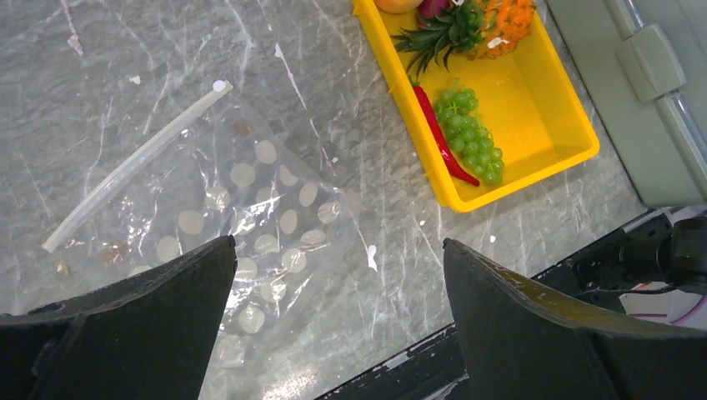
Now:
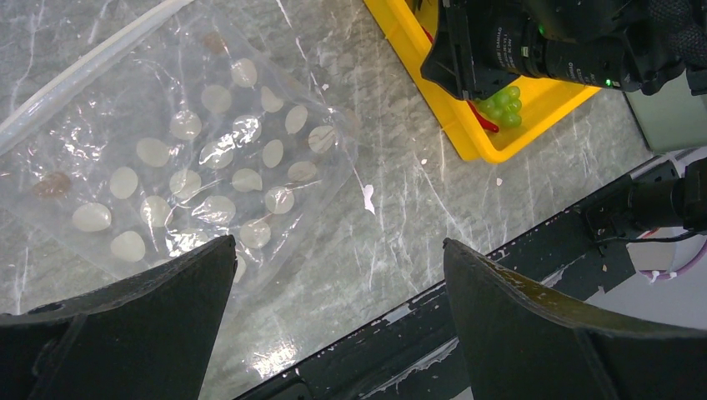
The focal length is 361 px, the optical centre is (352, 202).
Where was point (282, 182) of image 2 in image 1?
[296, 245]
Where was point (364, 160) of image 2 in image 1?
[368, 223]
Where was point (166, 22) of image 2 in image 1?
[204, 113]
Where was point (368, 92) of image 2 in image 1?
[372, 163]
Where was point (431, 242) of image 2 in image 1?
[428, 296]
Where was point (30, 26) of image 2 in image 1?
[101, 123]
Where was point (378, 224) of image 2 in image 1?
[379, 280]
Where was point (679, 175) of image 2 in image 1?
[672, 229]
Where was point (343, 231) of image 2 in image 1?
[348, 286]
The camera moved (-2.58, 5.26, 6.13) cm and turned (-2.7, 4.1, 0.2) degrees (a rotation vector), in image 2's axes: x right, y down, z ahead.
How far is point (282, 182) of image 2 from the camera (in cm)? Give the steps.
In image 1: (296, 245)
Lens distortion: small
Corrected for the turn = (296, 245) rotated by (2.7, -4.1, -0.2) degrees = (270, 229)
Disparity in y = 229 - 182 = 47 px
Pixels from centre = 229 - 202 = 27 px
Depth = (focal length * move down - pixels from centre * move ahead) / disparity = (361 * 5.26 - 27 * 6.13) / 47 = (1898.86 - 165.51) / 47 = 1733.35 / 47 = 36.9 cm
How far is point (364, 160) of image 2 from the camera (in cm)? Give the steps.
In image 1: (368, 223)
Lens distortion: small
Corrected for the turn = (368, 223) rotated by (2.7, -4.1, -0.2) degrees = (342, 206)
Disparity in y = 206 - 160 = 46 px
Pixels from centre = 206 - 202 = 4 px
Depth = (focal length * move down - pixels from centre * move ahead) / disparity = (361 * 5.26 - 4 * 6.13) / 46 = (1898.86 - 24.52) / 46 = 1874.34 / 46 = 40.7 cm
